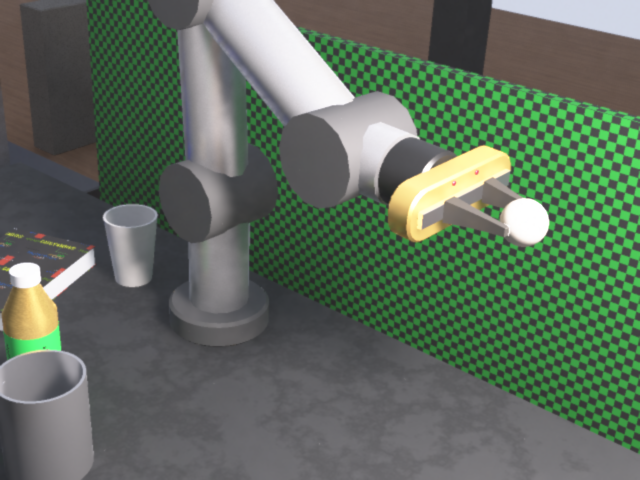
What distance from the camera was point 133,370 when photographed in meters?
1.102

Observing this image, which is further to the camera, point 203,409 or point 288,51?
point 203,409

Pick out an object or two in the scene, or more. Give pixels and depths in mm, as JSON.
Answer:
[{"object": "ball", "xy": [525, 222], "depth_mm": 801}]

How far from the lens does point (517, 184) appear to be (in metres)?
1.199

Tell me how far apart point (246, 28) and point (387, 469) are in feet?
1.585

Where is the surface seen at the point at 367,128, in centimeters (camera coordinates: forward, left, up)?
(91.0, -4.7, 11.0)

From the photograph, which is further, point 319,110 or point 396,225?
point 319,110

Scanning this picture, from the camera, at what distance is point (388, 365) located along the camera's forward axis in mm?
1135

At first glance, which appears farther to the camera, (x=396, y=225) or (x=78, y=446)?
(x=78, y=446)

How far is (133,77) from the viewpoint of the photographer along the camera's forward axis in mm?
1631

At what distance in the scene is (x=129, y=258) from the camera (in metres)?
1.246

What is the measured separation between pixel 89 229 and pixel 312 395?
52.5 centimetres

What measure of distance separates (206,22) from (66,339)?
17.31 inches

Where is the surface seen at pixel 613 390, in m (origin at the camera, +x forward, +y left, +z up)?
(1.210, -0.385, -0.197)

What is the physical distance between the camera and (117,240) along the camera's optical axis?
4.043 ft

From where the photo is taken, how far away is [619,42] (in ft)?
16.362

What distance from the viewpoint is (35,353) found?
0.937 metres

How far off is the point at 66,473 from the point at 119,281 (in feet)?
1.312
